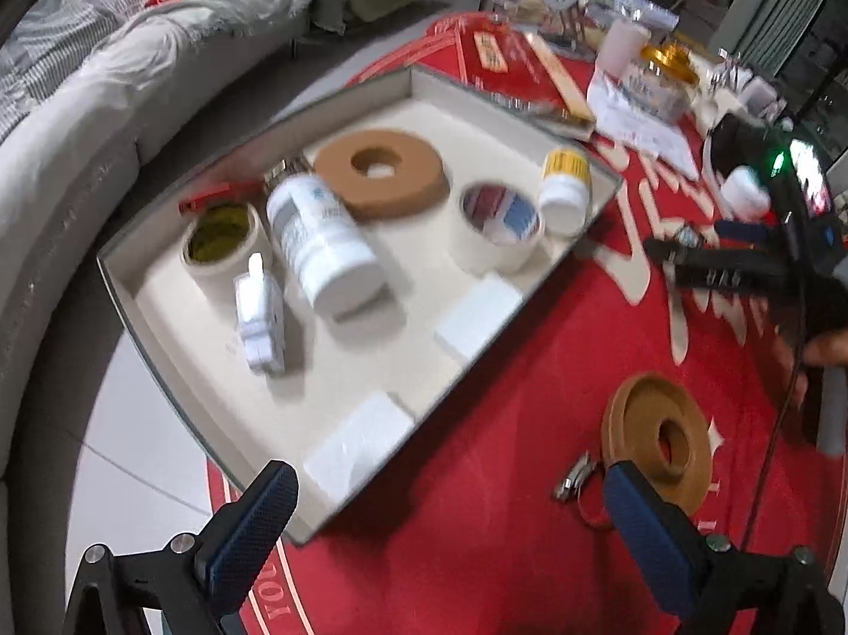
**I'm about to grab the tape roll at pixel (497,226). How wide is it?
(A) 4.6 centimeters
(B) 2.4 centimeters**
(A)

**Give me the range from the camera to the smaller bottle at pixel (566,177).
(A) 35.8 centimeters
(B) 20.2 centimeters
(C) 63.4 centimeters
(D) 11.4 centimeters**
(B)

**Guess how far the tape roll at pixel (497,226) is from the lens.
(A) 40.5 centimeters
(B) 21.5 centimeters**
(B)

